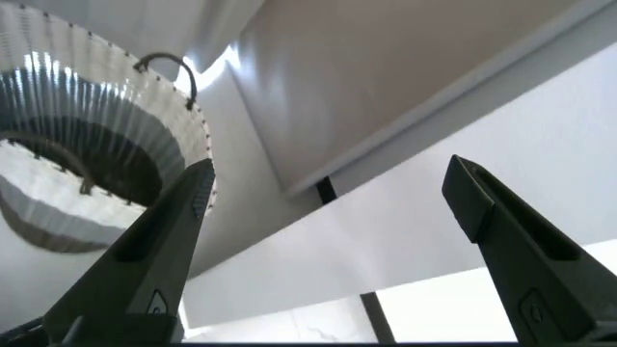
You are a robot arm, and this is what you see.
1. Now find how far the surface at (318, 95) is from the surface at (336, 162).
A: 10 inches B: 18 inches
A
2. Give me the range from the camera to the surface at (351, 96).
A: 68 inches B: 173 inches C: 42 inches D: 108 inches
C
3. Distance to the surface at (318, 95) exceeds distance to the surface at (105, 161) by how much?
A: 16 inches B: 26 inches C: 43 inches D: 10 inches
A
